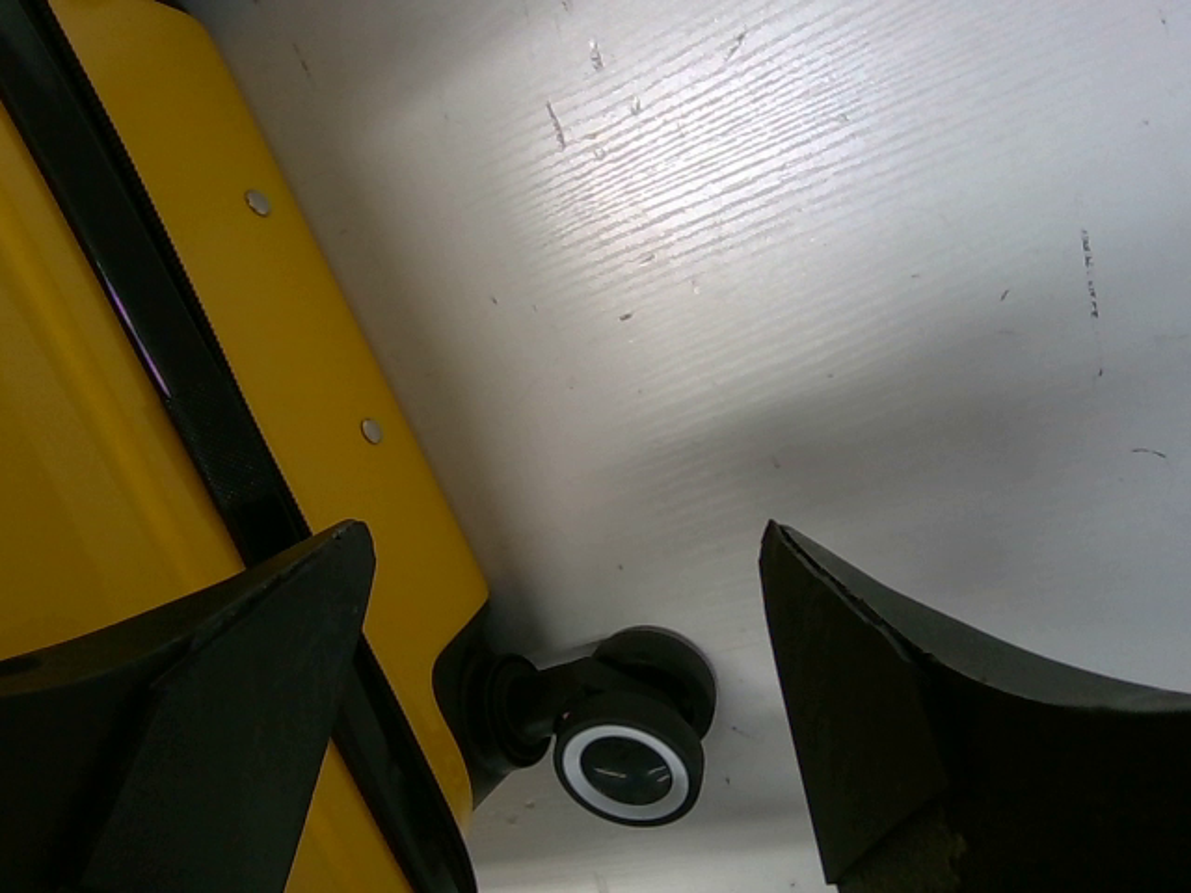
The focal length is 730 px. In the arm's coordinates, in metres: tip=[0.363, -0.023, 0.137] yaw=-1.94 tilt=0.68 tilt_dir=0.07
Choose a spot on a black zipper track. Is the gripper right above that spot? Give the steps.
Black zipper track: pixel (47, 93)
Going straight down, the gripper lands at: (692, 414)
Offset right in the image ≈ -0.133 m
Offset up in the image ≈ 0.092 m
Image right, in the arm's axes = (cos(yaw), sin(yaw)) = (cos(-1.94), sin(-1.94)) = (-0.361, -0.933)
Image up, in the arm's axes = (-sin(yaw), cos(yaw)) = (0.933, -0.361)
Move = offset right × image right + offset up × image up = -0.133 × (-0.361, -0.933) + 0.092 × (0.933, -0.361) = (0.134, 0.091) m
Target = tip + move = (0.363, -0.023) + (0.134, 0.091) = (0.497, 0.068) m
Distance to move = √(0.134² + 0.091²) = 0.162 m
Lined up (within 0.02 m)? 0.162 ≥ 0.02, so no
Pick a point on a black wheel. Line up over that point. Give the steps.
Black wheel: pixel (659, 659)
Going straight down, the gripper lands at: (692, 414)
Offset right in the image ≈ -0.007 m
Offset up in the image ≈ -0.095 m
Image right, in the arm's axes = (cos(yaw), sin(yaw)) = (cos(-1.94), sin(-1.94)) = (-0.361, -0.933)
Image up, in the arm's axes = (-sin(yaw), cos(yaw)) = (0.933, -0.361)
Move = offset right × image right + offset up × image up = -0.007 × (-0.361, -0.933) + (-0.095) × (0.933, -0.361) = (-0.086, 0.041) m
Target = tip + move = (0.363, -0.023) + (-0.086, 0.041) = (0.277, 0.018) m
Distance to move = √((-0.086)² + 0.041²) = 0.095 m
Lined up already (within 0.02 m)? 0.095 ≥ 0.02, so no
